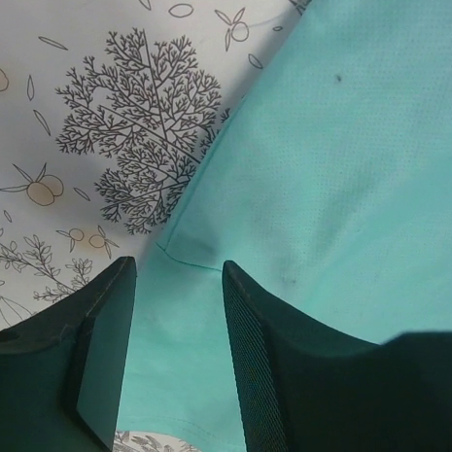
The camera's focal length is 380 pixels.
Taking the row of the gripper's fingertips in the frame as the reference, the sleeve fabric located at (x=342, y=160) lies above it.
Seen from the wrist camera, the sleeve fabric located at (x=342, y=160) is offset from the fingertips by 0.063 m right.
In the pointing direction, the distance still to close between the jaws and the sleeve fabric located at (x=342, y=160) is 0.028 m.
